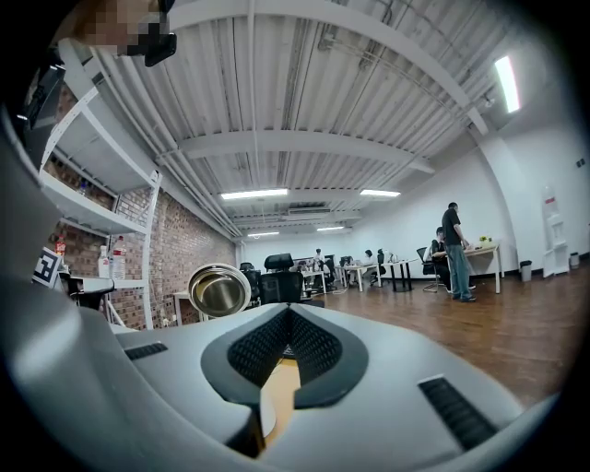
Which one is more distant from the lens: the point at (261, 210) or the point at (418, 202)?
point at (261, 210)
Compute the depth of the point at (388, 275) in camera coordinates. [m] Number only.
3.98
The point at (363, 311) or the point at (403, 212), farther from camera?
point at (403, 212)
